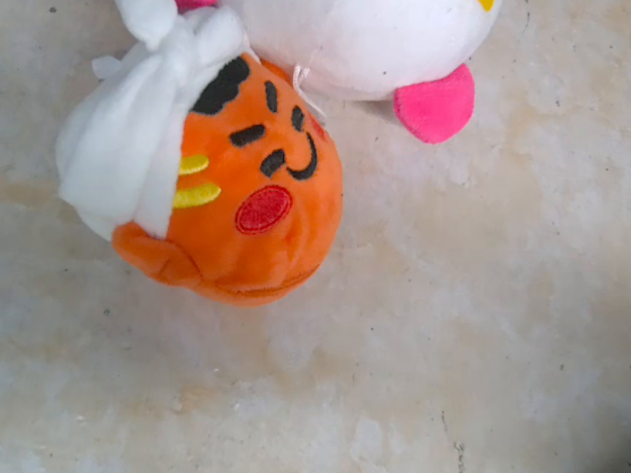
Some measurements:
Tell me if the small orange plush seen at column 257, row 203 would slide into a 0.13 metres opening without touching the sides. Answer yes or no.
Yes
